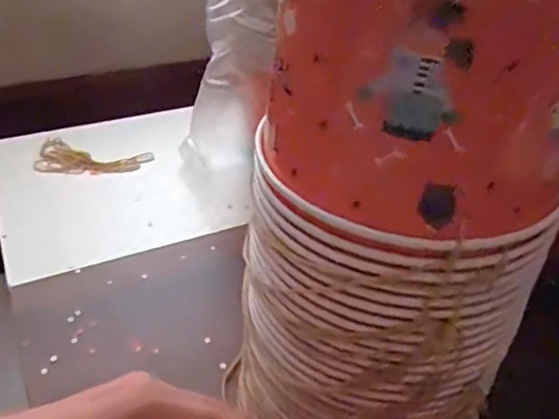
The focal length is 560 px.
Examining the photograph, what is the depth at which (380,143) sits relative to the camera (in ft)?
0.754

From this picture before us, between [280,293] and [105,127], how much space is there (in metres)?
0.563

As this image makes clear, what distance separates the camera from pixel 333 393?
30.6 centimetres

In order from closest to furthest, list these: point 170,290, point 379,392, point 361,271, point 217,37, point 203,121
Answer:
point 361,271, point 379,392, point 170,290, point 217,37, point 203,121

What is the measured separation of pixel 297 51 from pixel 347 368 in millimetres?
162

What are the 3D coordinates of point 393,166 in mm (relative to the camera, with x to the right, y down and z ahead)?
(47, -18, 231)

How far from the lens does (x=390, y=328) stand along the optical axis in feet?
0.883

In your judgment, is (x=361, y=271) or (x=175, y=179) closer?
(x=361, y=271)

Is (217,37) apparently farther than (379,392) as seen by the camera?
Yes

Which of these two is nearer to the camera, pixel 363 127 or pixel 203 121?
pixel 363 127

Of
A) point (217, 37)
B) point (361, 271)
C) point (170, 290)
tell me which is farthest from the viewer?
point (217, 37)

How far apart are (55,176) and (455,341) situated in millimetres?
531

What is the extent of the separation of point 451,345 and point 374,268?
0.062 meters

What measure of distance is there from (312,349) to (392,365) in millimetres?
42

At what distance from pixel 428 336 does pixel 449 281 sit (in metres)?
0.037

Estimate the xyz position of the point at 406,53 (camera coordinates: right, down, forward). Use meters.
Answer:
(0.049, -0.060, 0.216)

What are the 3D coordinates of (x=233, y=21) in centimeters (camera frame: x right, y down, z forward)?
(-4.7, -19.1, 57.3)

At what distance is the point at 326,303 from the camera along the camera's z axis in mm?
273

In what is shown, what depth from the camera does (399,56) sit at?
0.217 metres

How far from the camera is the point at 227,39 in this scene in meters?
0.583

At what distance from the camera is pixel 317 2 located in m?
0.222

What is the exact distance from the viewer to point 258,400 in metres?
0.360

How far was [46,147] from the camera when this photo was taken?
2.303ft
